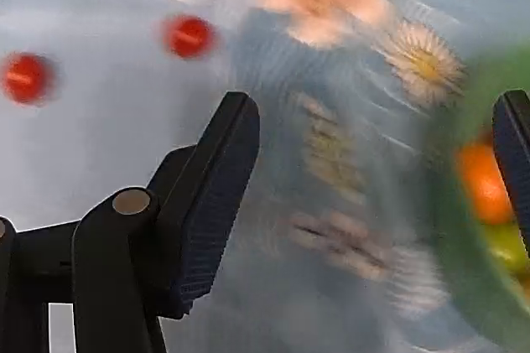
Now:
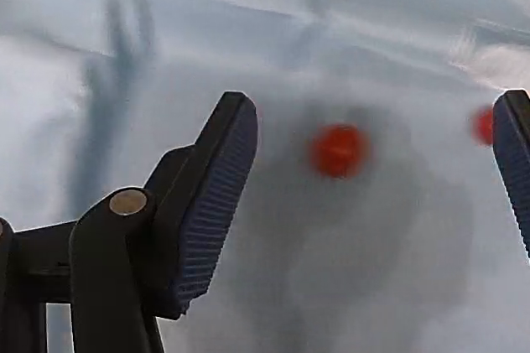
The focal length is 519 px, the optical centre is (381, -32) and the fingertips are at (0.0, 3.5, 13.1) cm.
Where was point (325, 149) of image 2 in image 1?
[8, 78]
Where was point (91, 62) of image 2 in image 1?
out of view
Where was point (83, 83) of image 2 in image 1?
out of view
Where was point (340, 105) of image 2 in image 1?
[28, 37]
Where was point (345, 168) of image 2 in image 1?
[33, 93]
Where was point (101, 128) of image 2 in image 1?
out of view
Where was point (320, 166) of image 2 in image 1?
[9, 94]
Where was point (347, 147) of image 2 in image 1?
[27, 73]
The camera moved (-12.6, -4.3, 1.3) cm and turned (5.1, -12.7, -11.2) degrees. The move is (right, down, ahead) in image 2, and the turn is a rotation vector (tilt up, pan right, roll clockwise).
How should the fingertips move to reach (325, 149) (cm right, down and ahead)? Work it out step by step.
In image 1: (8, 78)
Lens distortion: too large to triangulate
Depth ≈ 23.5 cm
Right of the camera ≈ -2.6 cm
Down from the camera ≈ 8.6 cm
Offset = (right, down, depth) - fingertips = (-2.6, 8.6, 23.5) - (0.0, 3.5, 13.1) = (-2.6, 5.1, 10.4) cm
Between the fingers? no
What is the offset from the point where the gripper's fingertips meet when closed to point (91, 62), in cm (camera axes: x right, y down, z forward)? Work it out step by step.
In image 1: out of view, so can't triangulate
Depth ≈ 20.2 cm
Right of the camera ≈ -12.8 cm
Down from the camera ≈ 4.2 cm
Offset = (right, down, depth) - fingertips = (-12.8, 4.2, 20.2) - (0.0, 3.5, 13.1) = (-12.8, 0.7, 7.1) cm
Between the fingers? no
